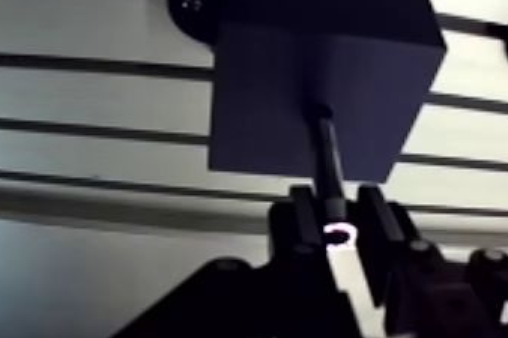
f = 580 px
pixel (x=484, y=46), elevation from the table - 0.000 meters
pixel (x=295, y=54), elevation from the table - 0.071 meters
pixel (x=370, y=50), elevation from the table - 0.071 meters
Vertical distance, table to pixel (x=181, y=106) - 0.000 meters
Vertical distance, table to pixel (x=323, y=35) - 0.071 meters
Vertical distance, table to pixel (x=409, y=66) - 0.072 meters
